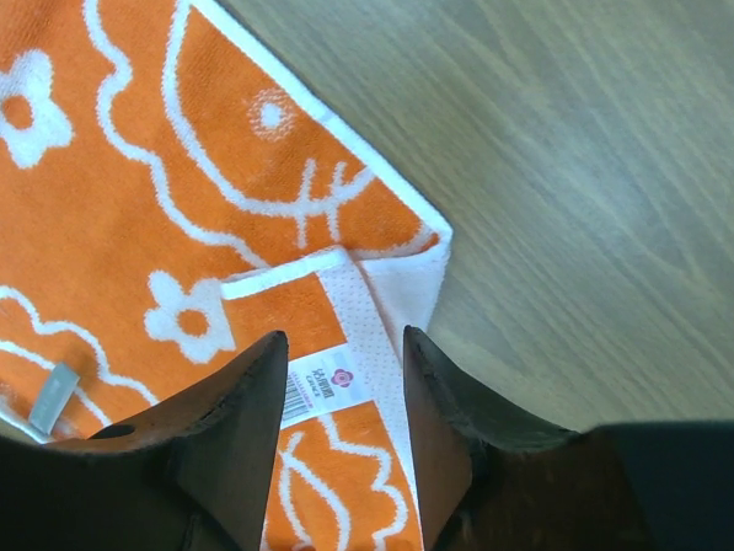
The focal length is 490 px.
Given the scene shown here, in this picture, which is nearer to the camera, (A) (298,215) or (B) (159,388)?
(A) (298,215)

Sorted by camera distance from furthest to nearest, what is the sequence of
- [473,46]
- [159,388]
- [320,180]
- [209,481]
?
[159,388]
[320,180]
[473,46]
[209,481]

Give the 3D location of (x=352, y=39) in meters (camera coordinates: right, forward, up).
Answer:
(-0.005, 0.169, 0.082)

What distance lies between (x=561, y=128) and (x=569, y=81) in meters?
0.015

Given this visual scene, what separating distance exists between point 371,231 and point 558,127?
0.076 metres

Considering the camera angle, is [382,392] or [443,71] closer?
[443,71]

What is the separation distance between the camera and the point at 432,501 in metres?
0.085

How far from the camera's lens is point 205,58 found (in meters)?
0.176

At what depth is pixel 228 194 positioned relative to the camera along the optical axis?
0.635 ft

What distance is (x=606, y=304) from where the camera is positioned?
19.0 cm

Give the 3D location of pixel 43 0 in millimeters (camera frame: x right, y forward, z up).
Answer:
(-120, 178, 102)

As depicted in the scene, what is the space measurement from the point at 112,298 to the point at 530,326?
189mm

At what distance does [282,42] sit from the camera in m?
0.173

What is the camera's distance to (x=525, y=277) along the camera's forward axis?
192 mm

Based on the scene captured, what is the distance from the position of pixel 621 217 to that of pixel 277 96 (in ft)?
0.436

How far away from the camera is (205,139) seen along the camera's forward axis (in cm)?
18.9

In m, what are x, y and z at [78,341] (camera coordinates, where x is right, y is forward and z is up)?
(-0.145, 0.240, -0.033)

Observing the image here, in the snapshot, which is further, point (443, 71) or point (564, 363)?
point (564, 363)

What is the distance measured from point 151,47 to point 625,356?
0.722 ft

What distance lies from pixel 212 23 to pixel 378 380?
15.1 cm

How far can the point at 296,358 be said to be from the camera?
205 millimetres

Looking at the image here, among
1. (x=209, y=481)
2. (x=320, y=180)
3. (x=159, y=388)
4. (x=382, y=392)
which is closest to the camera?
(x=209, y=481)

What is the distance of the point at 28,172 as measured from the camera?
207mm
